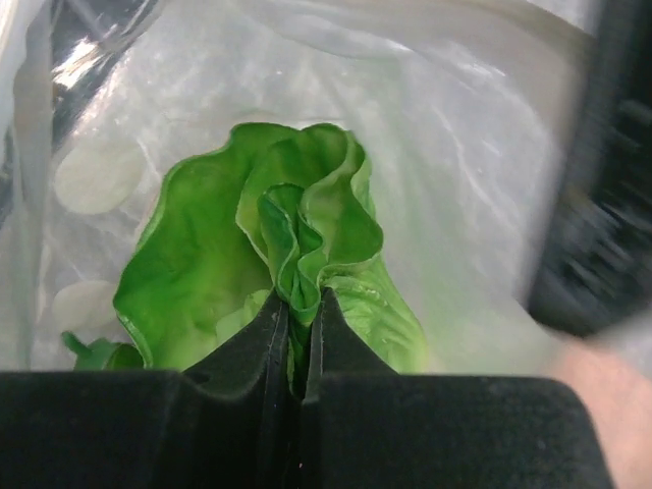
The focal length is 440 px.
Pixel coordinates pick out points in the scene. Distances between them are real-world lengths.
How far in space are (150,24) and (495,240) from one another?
0.281 meters

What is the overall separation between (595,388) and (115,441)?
42.2 cm

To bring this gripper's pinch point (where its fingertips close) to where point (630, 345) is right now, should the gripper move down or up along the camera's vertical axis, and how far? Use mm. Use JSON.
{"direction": "down", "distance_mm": 73}

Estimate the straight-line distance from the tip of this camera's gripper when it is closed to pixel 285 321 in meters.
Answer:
0.040

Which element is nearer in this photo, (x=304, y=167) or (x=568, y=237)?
(x=568, y=237)

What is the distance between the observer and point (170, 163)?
265mm

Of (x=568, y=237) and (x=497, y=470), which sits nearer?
(x=497, y=470)

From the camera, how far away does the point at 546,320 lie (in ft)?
0.221

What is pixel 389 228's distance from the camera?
1.029 feet

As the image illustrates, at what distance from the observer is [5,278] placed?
0.781ft

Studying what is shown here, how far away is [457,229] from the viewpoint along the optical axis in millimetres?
332

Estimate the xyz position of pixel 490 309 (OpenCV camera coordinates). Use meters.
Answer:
(0.127, 0.050, 0.343)

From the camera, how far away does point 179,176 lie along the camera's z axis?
161 millimetres

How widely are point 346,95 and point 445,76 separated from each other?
0.267 ft

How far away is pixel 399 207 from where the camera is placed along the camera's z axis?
316mm

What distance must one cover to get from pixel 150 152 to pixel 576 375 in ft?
1.178

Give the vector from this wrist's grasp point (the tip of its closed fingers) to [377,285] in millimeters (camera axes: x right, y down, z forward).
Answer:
(24, -4, 1)

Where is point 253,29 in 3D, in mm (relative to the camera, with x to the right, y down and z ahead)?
(-46, -137, 279)

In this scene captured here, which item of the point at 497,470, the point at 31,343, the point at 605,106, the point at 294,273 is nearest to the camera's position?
the point at 497,470

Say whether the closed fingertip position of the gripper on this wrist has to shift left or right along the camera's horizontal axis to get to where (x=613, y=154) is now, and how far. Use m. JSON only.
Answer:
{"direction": "right", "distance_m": 0.046}

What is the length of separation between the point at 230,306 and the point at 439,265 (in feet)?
0.662

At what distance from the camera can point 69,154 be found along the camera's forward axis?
24.7 centimetres

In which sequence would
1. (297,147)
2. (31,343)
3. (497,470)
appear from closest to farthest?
(497,470) → (297,147) → (31,343)

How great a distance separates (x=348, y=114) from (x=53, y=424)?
0.291 m

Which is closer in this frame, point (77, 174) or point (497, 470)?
point (497, 470)

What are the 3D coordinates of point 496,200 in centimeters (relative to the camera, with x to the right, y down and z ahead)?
(13.2, -3.4, 34.3)

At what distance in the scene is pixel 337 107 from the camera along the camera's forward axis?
299 mm
